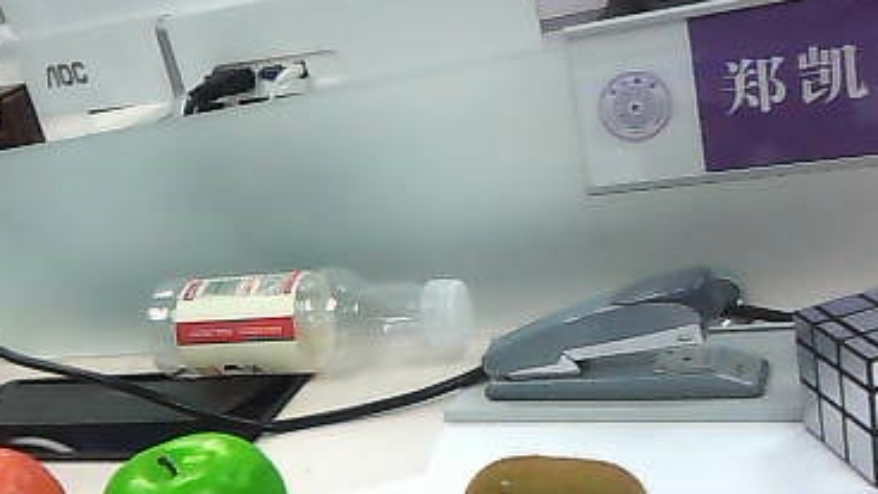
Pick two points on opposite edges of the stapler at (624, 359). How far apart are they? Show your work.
Physical size ≈ 5.4 cm
Edge pixels: (622, 289), (626, 399)
Apparent size = √((626 - 622)² + (399 - 289)²) = 110 px
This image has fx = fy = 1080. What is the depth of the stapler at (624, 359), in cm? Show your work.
Distance = focal length · physical size / apparent size = 1080 · 5.4 / 110 = 53.0 cm
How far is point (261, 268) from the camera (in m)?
0.714
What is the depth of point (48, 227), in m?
0.771
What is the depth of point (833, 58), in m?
0.507
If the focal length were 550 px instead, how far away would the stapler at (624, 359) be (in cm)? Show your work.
Distance = focal length · physical size / apparent size = 550 · 5.4 / 110 = 27.0 cm
